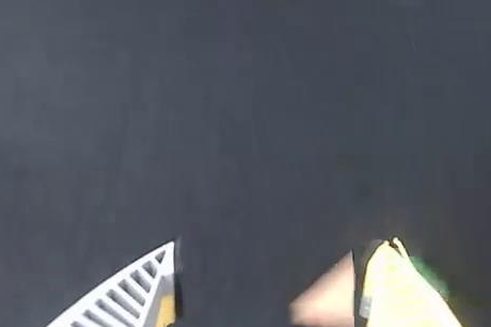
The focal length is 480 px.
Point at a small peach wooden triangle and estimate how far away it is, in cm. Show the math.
Position in the image: (322, 308)
Edges: (302, 293), (353, 293)
Size in the image = 353 - 302 = 51 px
Actual size: about 3.0 cm
Depth = focal length * actual size / size in the image = 480 * 3.0 / 51 = 28.2 cm
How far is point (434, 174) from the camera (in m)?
0.32
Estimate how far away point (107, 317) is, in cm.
9.9
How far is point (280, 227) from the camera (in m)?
0.30
